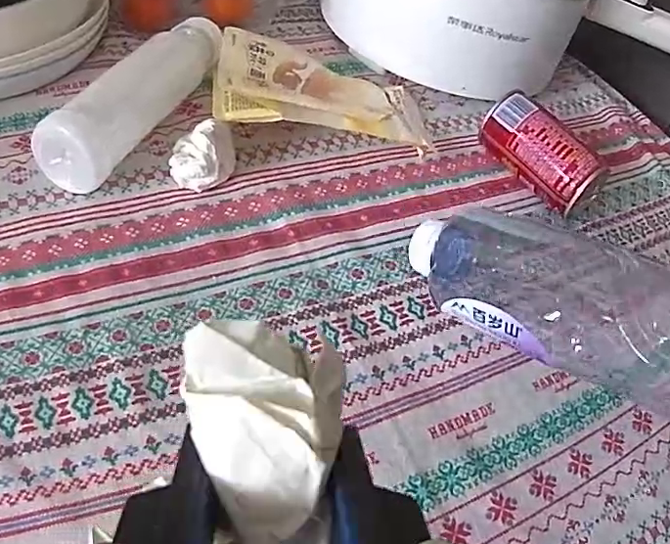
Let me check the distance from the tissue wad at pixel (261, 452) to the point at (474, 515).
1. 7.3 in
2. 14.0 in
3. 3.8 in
1
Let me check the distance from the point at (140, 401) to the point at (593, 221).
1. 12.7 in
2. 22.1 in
1
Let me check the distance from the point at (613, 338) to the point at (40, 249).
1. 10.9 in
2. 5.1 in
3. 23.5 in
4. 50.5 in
1
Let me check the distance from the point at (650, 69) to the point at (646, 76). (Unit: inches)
0.4 in
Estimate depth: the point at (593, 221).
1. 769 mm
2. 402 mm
2
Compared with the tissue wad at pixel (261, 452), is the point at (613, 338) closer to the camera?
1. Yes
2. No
2
